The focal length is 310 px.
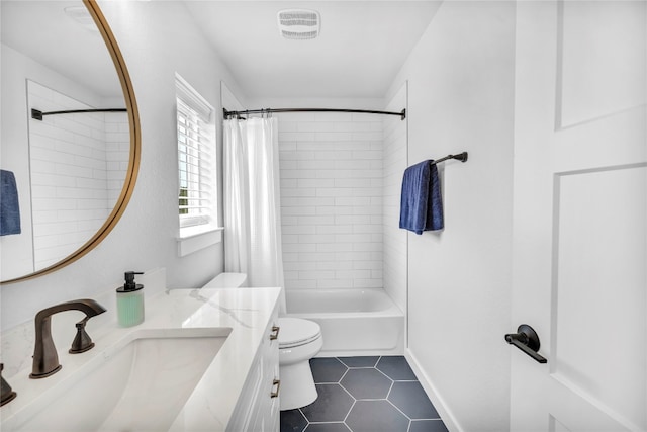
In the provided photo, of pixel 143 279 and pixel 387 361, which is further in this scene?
pixel 387 361

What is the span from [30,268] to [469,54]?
182 cm

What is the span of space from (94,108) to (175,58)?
81 cm

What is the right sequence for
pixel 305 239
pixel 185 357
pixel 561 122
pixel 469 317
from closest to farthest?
pixel 561 122 < pixel 185 357 < pixel 469 317 < pixel 305 239

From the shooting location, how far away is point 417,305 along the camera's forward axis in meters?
2.34

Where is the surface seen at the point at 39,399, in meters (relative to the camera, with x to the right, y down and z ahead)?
(-0.57, 0.37, 0.63)

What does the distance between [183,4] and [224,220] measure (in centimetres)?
139

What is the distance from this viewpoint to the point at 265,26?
1953mm

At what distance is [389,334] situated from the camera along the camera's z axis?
262 cm

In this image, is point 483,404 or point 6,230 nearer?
point 6,230

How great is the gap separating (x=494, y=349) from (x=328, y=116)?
2631 mm

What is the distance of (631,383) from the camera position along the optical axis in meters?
0.54

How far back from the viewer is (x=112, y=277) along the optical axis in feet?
3.66

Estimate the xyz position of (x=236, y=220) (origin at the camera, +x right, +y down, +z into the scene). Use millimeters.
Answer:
(-675, 31, 2424)

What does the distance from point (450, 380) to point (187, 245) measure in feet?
5.34

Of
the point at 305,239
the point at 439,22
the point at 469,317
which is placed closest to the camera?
the point at 469,317

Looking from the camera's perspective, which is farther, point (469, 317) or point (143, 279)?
point (469, 317)

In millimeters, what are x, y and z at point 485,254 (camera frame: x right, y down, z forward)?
(706, 167, 1366)

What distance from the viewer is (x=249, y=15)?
6.01 ft

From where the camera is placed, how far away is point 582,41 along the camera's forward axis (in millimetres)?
620

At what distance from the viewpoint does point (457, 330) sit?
5.40ft

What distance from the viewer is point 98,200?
3.23 ft

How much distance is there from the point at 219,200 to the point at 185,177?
48 cm
